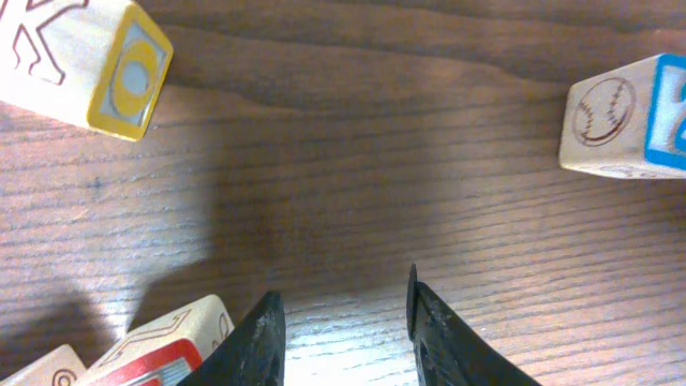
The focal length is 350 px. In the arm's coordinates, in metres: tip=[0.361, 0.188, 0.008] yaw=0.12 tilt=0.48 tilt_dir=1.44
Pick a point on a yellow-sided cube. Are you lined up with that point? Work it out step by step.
Yellow-sided cube: pixel (87, 52)
Going straight down, the gripper lands at: (333, 302)
Offset right in the picture: about -0.056 m
Offset up in the picture: about 0.063 m
Picture right, in the arm's axes = (cos(yaw), sin(yaw)) = (cos(0.12), sin(0.12)) = (0.993, 0.120)
Picture up, in the arm's axes = (-sin(yaw), cos(yaw)) = (-0.120, 0.993)
Move = offset right * picture right + offset up * picture up = -0.056 * (0.993, 0.120) + 0.063 * (-0.120, 0.993) = (-0.063, 0.056) m
Goal = tip + move = (0.361, 0.188) + (-0.063, 0.056) = (0.298, 0.244) m
Length of the move = sqrt((-0.063)^2 + 0.056^2) = 0.084 m
Lined up (within 0.02 m)? 0.084 >= 0.02, so no
